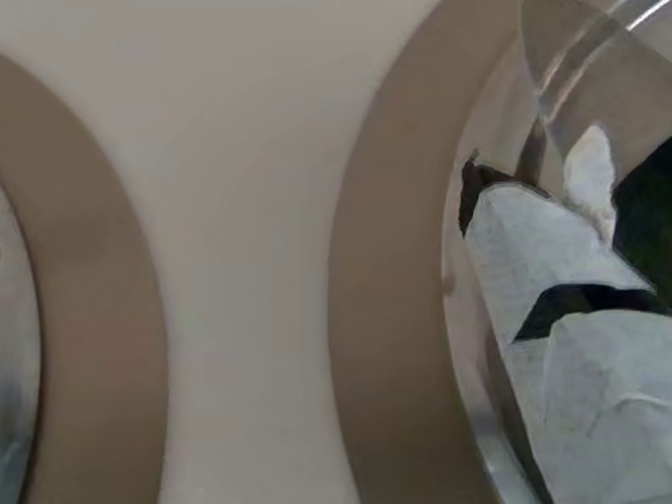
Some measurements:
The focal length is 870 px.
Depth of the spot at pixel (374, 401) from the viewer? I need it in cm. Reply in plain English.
The depth is 20.5 centimetres.
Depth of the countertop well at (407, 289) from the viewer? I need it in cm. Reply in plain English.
The depth is 21.7 centimetres.
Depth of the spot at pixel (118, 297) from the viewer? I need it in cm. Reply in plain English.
The depth is 22.3 centimetres.
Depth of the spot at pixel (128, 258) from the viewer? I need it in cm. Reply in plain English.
The depth is 22.9 centimetres.
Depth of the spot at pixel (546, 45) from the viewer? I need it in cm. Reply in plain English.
The depth is 24.5 centimetres.
